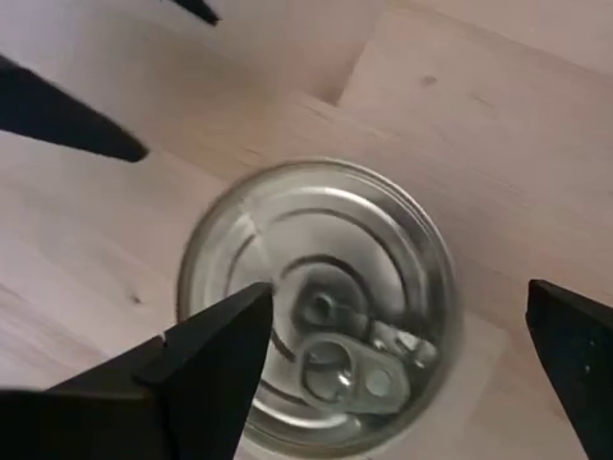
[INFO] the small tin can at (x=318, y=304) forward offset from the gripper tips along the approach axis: 1 cm
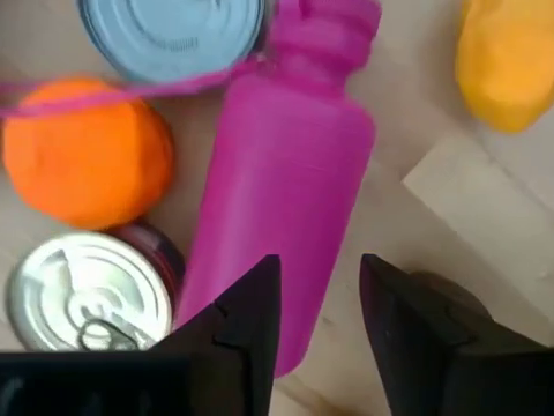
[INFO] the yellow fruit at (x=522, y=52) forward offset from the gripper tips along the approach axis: 8 cm
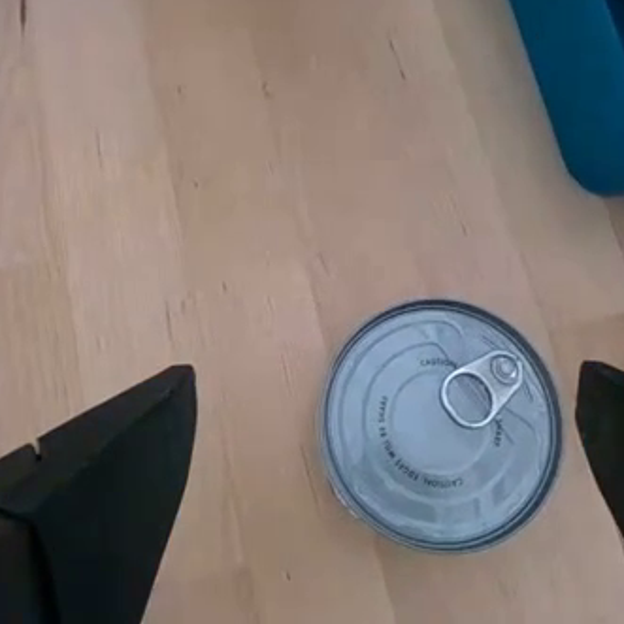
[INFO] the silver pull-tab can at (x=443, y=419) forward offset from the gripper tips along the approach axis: 9 cm
